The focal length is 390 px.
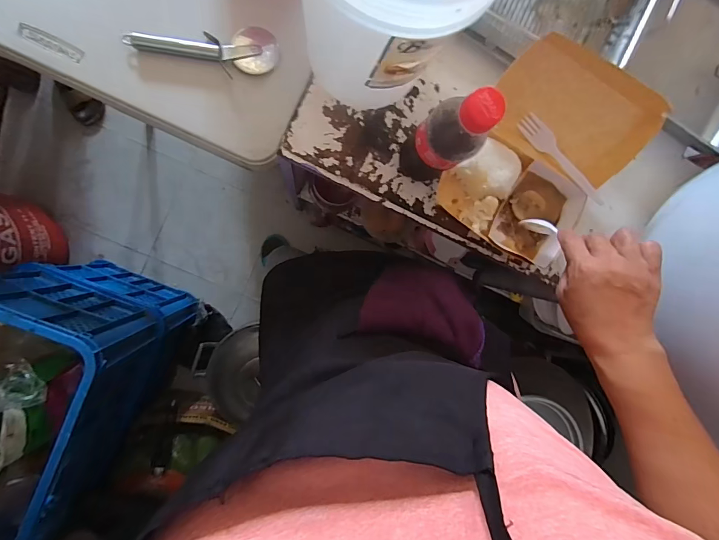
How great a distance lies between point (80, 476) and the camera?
31.60 inches

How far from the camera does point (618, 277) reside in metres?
0.35

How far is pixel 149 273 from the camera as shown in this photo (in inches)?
48.62

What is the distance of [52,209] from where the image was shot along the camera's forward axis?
122.1cm

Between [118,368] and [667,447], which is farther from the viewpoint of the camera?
[118,368]

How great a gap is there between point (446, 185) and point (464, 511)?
37.6cm

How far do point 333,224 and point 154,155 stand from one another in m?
0.60

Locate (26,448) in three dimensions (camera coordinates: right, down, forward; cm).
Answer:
(-64.6, 34.6, 75.4)

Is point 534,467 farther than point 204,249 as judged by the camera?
No

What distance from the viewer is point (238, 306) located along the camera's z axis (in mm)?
1276

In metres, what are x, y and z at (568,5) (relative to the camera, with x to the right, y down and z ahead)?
(0.265, -0.335, 0.491)

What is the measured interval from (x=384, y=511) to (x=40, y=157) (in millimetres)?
1478

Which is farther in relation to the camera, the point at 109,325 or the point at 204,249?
the point at 204,249

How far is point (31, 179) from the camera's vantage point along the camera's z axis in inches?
47.08

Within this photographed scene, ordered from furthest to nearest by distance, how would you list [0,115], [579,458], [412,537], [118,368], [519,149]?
[0,115], [118,368], [519,149], [579,458], [412,537]

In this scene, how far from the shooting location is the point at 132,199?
1.22m

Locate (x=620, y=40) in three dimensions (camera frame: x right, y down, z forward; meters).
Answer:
(0.325, -0.286, 0.484)

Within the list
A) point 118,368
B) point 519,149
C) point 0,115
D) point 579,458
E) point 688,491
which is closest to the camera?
point 579,458

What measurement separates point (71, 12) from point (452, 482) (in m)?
0.72

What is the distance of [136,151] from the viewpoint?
118.8 cm

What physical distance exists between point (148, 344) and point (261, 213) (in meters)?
0.53

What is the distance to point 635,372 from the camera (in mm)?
339

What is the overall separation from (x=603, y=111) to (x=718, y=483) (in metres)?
0.38
